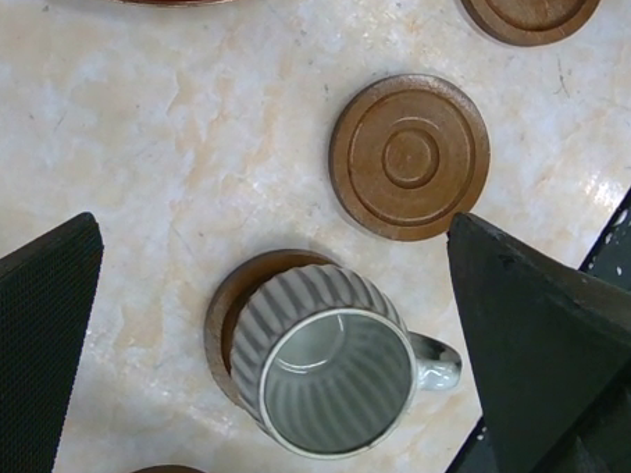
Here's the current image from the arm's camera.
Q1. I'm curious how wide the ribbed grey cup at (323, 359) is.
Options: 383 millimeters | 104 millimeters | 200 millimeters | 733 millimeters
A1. 104 millimeters

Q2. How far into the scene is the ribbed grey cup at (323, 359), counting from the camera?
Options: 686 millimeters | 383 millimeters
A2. 383 millimeters

